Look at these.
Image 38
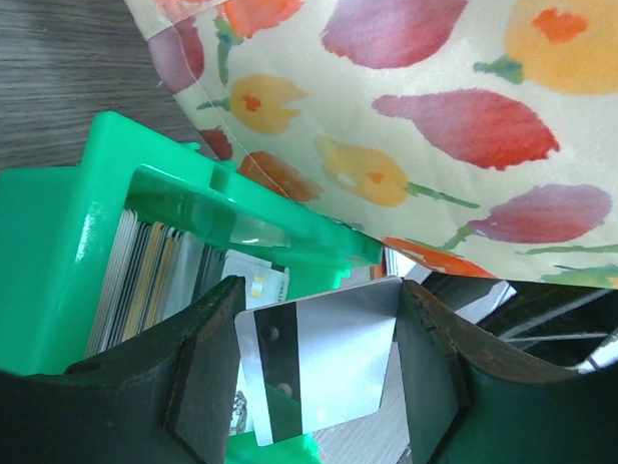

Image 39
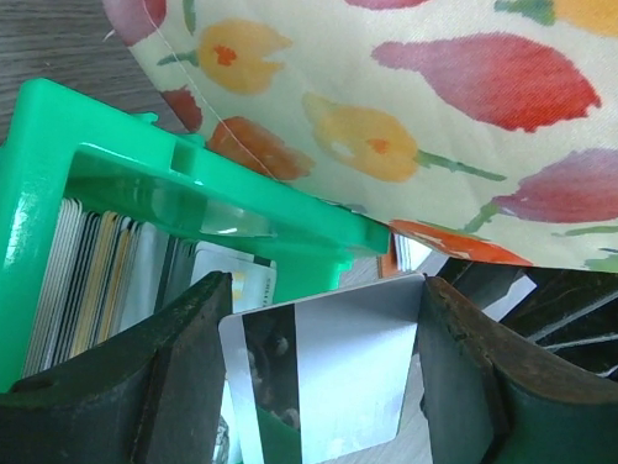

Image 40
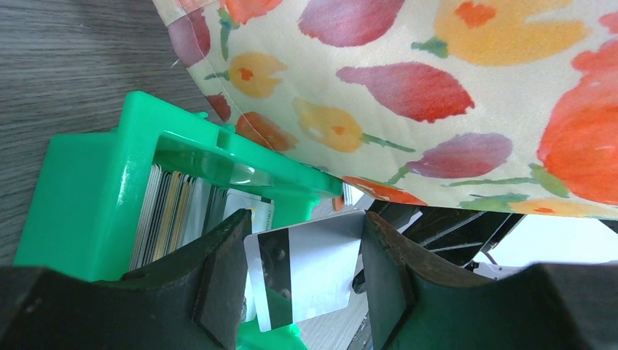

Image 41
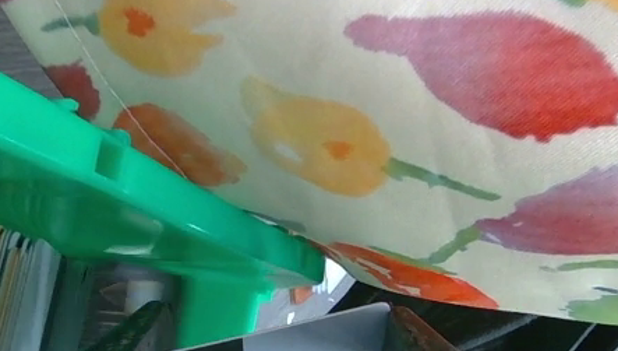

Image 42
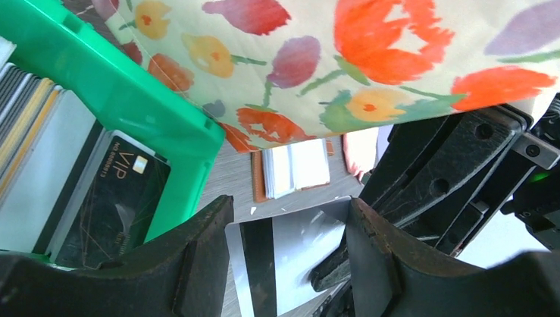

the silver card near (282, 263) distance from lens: 14.7 centimetres
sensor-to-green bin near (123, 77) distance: 16.9 centimetres
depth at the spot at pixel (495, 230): 71.5 centimetres
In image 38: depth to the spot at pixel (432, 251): 16.4 centimetres
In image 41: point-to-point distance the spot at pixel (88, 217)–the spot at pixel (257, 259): 5.0 centimetres
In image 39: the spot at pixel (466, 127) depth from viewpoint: 11.6 centimetres
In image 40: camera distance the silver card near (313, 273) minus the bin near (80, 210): 4.4 centimetres
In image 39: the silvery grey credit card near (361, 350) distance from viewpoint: 14.5 centimetres
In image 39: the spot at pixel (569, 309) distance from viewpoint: 17.9 centimetres
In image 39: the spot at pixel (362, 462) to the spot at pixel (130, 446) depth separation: 29.3 centimetres
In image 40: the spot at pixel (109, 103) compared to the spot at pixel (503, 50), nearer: The spot at pixel (503, 50)
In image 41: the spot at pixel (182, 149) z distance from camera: 13.8 centimetres
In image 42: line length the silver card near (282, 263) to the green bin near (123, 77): 12.2 centimetres
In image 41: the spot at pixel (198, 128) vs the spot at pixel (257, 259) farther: The spot at pixel (257, 259)
